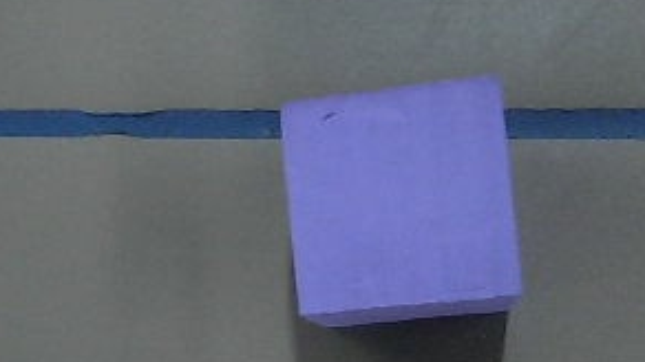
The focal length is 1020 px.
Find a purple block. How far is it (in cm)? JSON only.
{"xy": [398, 173], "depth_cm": 27.7}
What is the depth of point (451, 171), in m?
0.274
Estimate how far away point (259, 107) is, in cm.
34.7
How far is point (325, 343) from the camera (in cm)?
33.9
